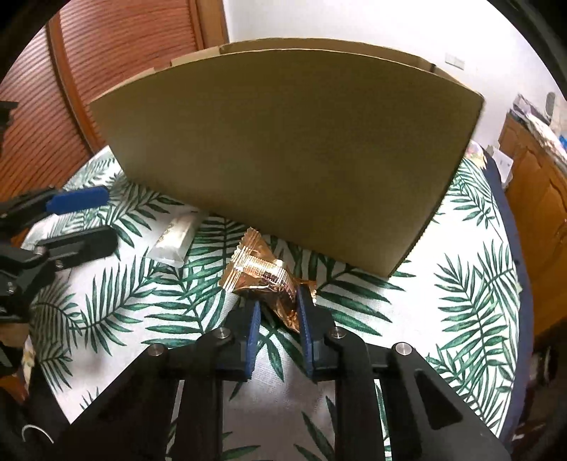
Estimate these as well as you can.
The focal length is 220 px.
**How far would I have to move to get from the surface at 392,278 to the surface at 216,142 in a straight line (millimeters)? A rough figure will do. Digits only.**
138

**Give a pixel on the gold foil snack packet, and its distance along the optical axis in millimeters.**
260,275, 105 mm

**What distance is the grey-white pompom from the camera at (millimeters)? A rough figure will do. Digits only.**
grey-white pompom not visible

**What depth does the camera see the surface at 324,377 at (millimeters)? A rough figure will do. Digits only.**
65

